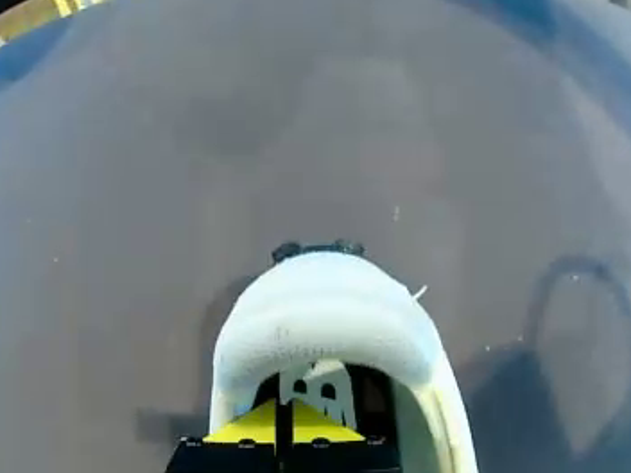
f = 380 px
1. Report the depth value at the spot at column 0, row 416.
~157 mm
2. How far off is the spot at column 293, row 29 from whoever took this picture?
~231 mm
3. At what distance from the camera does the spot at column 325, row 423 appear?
~88 mm
